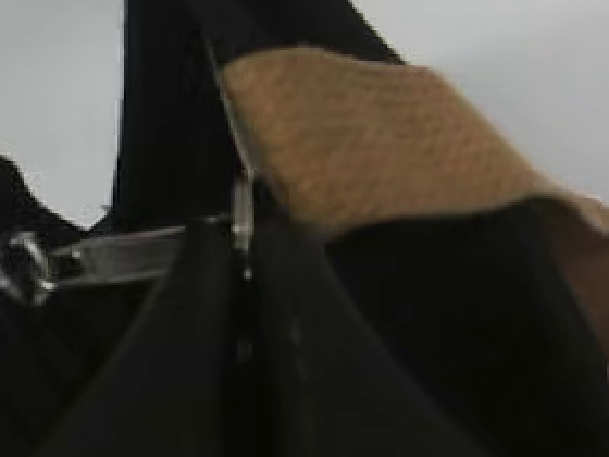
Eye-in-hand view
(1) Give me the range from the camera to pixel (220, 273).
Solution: I'd estimate 10.6 centimeters.
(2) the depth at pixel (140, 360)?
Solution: It's about 9.1 centimeters away.
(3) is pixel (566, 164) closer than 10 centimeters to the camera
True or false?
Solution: false
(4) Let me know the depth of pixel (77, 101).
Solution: Somewhere near 32.9 centimeters.
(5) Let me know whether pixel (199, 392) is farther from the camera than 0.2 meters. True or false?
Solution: false
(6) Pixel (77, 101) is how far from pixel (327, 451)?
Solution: Best guess: 26.6 centimeters.
